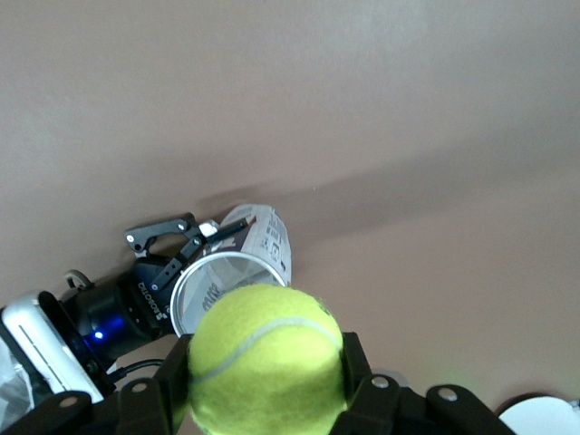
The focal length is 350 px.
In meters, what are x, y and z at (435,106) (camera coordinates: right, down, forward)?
(0.158, -0.124, 0.384)

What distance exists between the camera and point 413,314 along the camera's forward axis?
1.570 feet

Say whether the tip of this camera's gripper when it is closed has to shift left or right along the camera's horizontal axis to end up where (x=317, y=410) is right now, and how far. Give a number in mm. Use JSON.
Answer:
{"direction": "right", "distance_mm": 20}

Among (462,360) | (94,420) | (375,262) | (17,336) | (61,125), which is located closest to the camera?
(94,420)

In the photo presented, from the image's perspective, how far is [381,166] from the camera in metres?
0.403

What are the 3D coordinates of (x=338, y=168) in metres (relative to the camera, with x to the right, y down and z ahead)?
(0.053, -0.058, 0.400)

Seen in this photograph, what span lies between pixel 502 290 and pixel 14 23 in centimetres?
63.5

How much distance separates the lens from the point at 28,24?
0.330 m

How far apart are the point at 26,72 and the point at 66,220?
0.513 ft

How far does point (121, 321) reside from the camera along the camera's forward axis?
0.957ft

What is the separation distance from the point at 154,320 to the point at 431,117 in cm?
35.2

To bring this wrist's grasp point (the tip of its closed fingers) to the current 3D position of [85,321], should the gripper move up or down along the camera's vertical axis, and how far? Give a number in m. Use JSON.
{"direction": "down", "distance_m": 0.025}

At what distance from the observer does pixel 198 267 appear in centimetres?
24.7

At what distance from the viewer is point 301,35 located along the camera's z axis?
0.350 metres

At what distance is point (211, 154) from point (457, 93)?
0.909 ft

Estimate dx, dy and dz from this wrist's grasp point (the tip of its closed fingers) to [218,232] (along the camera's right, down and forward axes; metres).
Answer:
(-0.051, -0.048, 0.133)

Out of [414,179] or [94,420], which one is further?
[414,179]

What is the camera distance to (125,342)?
0.973ft

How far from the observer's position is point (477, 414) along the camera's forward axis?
9.5 cm

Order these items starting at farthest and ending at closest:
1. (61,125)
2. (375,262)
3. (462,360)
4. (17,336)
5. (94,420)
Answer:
1. (462,360)
2. (375,262)
3. (61,125)
4. (17,336)
5. (94,420)

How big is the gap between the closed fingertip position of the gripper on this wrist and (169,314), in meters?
0.174

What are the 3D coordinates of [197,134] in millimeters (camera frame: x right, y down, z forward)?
(-102, -91, 376)

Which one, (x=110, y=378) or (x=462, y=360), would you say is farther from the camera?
(x=462, y=360)

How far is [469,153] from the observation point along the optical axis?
406 millimetres

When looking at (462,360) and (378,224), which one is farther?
(462,360)

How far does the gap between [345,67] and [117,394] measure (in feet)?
1.143

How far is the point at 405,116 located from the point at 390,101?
0.98 inches
